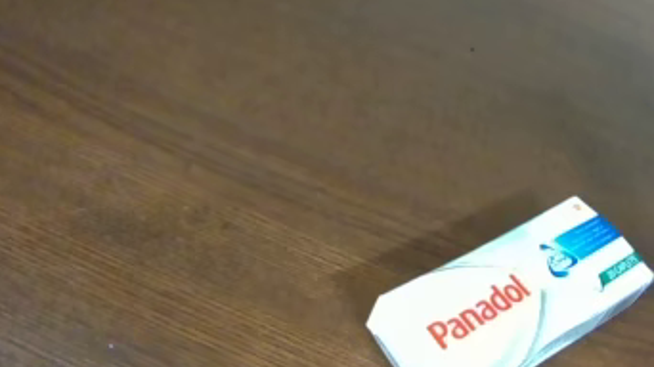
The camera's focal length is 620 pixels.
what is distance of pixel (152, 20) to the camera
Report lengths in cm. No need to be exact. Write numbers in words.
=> Thirty-six centimetres
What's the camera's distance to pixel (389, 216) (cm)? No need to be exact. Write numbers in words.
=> Twenty-nine centimetres
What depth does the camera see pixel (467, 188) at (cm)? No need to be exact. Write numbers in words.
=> Thirty-one centimetres
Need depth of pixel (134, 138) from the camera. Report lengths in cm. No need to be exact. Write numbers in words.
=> Thirty centimetres
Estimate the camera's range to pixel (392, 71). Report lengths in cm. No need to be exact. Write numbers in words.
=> Thirty-seven centimetres
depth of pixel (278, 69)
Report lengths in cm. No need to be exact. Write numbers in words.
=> Thirty-five centimetres
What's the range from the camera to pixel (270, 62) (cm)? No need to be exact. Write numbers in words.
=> Thirty-five centimetres
